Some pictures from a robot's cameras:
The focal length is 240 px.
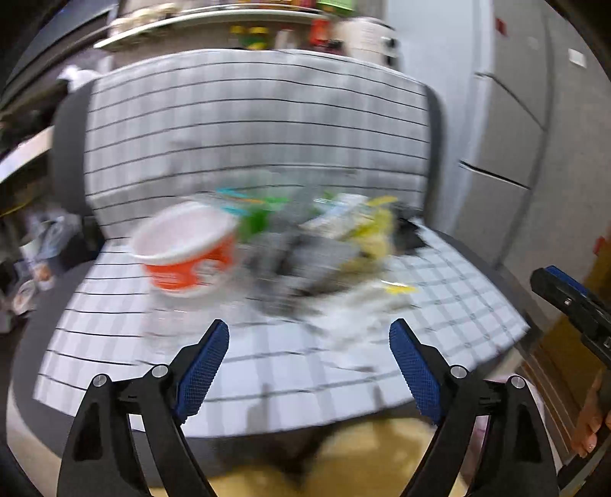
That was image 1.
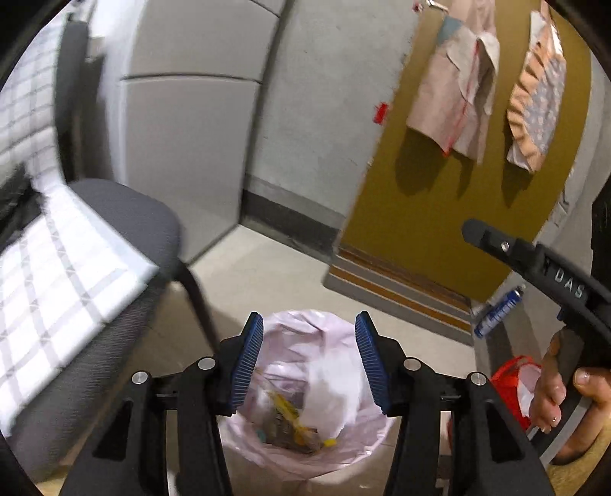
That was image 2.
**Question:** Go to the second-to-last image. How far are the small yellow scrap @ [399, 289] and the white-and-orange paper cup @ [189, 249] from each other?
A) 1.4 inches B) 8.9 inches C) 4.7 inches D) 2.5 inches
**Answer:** B) 8.9 inches

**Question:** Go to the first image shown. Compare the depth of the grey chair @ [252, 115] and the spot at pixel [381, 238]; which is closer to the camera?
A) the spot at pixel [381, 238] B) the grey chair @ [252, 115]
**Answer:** A) the spot at pixel [381, 238]

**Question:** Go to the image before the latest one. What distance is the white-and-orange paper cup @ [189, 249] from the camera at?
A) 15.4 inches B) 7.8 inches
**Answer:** B) 7.8 inches

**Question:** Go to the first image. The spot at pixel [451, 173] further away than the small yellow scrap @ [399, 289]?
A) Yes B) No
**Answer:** A) Yes

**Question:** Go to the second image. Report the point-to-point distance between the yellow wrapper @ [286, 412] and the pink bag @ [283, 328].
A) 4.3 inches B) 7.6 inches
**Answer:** B) 7.6 inches

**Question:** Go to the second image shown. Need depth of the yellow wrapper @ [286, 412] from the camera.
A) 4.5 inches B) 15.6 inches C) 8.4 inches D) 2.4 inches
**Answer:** B) 15.6 inches

